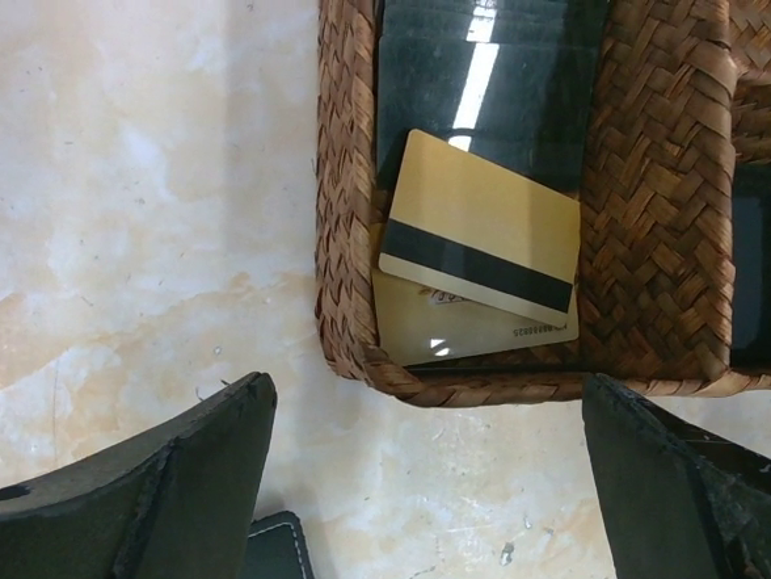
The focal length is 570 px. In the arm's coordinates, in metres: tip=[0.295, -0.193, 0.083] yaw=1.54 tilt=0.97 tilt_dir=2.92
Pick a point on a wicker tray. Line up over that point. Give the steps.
Wicker tray: pixel (724, 91)
Where the gripper would land: (426, 388)
Error right in the picture ≈ 0.086 m
Error up in the picture ≈ 0.086 m
Picture right, in the arm's axes = (cos(yaw), sin(yaw)) = (cos(1.54), sin(1.54)) = (0.031, 1.000)
Picture up, in the arm's axes = (-sin(yaw), cos(yaw)) = (-1.000, 0.031)
Move = error right · picture right + error up · picture up = 0.086 · (0.031, 1.000) + 0.086 · (-1.000, 0.031) = (-0.083, 0.089) m
New position = tip + move = (0.295, -0.193) + (-0.083, 0.089) = (0.212, -0.104) m
Distance to move = √((-0.083)² + 0.089²) = 0.122 m
Lined up already (within 0.02 m)? 0.122 ≥ 0.02, so no
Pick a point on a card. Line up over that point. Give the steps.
Card: pixel (480, 239)
Where the gripper would land: (426, 388)
Error right in the picture ≈ 0.037 m
Error up in the picture ≈ 0.053 m
Picture right, in the arm's axes = (cos(yaw), sin(yaw)) = (cos(1.54), sin(1.54)) = (0.031, 1.000)
Picture up, in the arm's axes = (-sin(yaw), cos(yaw)) = (-1.000, 0.031)
Move = error right · picture right + error up · picture up = 0.037 · (0.031, 1.000) + 0.053 · (-1.000, 0.031) = (-0.052, 0.039) m
New position = tip + move = (0.295, -0.193) + (-0.052, 0.039) = (0.243, -0.154) m
Distance to move = √((-0.052)² + 0.039²) = 0.065 m
Lined up already (within 0.02 m)? 0.065 ≥ 0.02, so no
